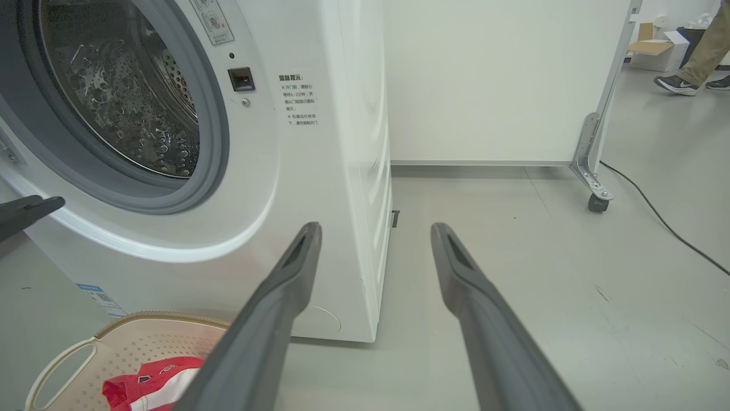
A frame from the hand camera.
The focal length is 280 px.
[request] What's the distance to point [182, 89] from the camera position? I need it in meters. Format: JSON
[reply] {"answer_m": 0.622}
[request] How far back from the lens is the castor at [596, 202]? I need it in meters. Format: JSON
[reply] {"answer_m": 0.719}
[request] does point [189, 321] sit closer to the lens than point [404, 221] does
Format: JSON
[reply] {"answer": true}
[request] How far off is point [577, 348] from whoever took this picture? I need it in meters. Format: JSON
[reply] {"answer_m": 0.457}
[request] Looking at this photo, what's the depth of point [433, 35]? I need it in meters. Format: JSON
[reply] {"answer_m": 0.675}
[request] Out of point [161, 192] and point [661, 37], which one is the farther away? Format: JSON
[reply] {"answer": "point [661, 37]"}
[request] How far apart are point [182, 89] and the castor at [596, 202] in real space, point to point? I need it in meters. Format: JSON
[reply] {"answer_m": 1.053}
